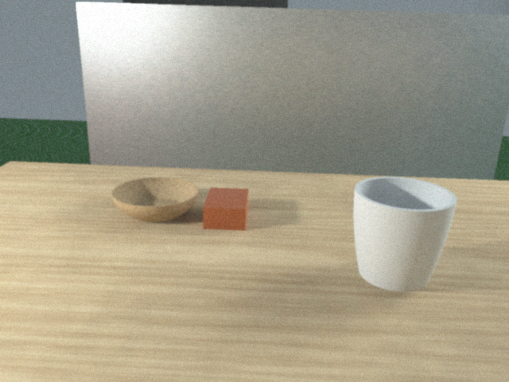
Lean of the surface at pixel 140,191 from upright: 38°
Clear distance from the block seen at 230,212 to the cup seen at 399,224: 12.1cm
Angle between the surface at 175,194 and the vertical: 45°
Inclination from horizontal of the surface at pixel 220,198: 0°
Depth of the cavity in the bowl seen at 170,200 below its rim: 2.2cm
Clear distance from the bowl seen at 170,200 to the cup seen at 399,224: 18.3cm
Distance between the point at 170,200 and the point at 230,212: 10.4cm
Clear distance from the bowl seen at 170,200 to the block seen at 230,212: 1.1cm
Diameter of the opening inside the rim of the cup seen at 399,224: 7.6cm
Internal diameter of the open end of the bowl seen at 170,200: 9.3cm
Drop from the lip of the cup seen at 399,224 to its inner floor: 7.0cm
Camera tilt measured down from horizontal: 20°
